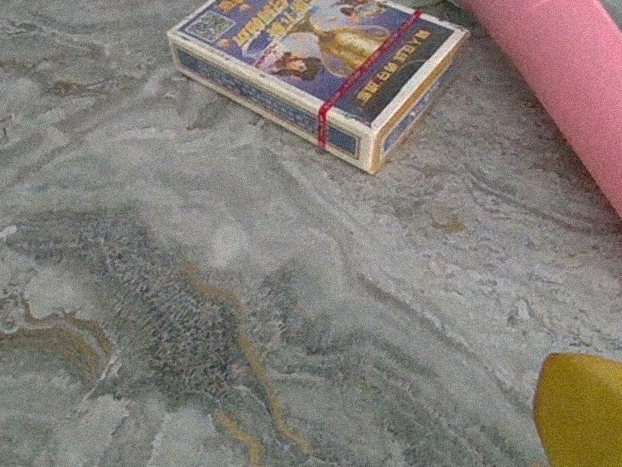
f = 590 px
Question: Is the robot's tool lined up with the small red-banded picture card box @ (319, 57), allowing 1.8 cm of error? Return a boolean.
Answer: false

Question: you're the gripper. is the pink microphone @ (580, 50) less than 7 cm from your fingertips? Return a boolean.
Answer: false

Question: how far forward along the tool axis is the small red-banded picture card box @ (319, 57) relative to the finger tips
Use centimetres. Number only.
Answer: 12.7

